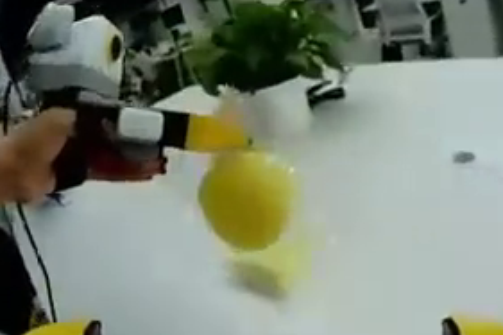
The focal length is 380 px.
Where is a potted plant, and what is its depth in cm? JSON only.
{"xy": [278, 47], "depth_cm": 79.0}
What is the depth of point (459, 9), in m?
2.70
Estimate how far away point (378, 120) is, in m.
0.81
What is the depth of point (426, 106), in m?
0.79
